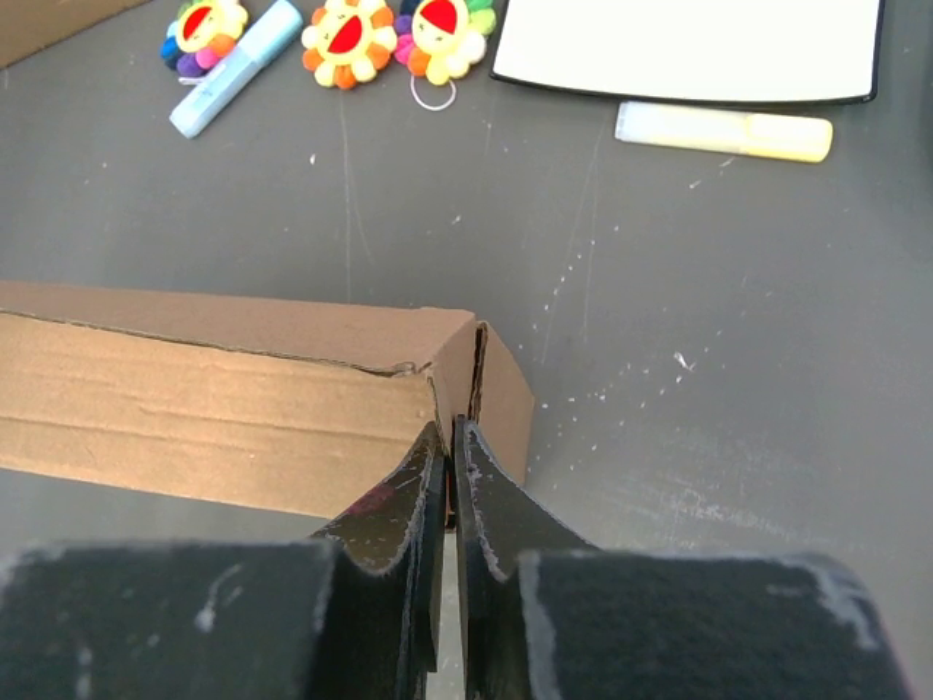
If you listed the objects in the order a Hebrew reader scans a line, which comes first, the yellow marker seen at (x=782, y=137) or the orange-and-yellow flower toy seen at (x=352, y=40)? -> the yellow marker
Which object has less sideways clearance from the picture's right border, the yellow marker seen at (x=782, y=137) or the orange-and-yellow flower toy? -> the yellow marker
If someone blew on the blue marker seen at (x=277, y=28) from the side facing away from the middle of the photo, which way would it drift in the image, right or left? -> right
